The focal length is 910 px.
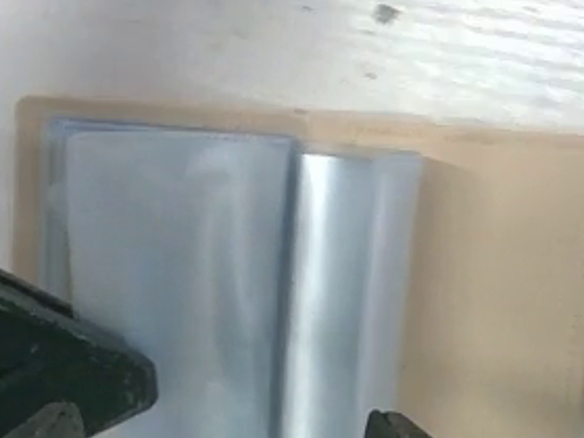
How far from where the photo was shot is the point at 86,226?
0.23m

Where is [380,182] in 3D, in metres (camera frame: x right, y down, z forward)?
(0.021, -0.008, 0.220)

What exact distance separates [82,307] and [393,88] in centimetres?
9.4

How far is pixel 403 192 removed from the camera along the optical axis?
21.9 cm

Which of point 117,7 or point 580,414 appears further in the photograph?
point 117,7

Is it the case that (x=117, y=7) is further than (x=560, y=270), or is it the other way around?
(x=117, y=7)

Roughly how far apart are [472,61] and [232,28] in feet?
0.20

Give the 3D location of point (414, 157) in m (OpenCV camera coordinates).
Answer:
(0.029, -0.014, 0.220)

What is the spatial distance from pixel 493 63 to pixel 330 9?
4.2 centimetres

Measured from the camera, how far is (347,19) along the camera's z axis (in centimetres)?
22.6

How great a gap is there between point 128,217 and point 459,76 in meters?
0.09

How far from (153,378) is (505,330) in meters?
0.09

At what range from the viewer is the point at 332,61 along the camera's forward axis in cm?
22.8

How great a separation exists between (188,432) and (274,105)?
87mm

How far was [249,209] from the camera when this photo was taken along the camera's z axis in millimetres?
224

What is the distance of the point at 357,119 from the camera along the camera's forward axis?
0.742 ft

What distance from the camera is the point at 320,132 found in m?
0.23

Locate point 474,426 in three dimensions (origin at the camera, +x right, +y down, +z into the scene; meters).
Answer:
(0.044, 0.051, 0.220)

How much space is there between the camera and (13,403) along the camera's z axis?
0.617 ft

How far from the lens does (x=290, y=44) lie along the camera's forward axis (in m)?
0.23
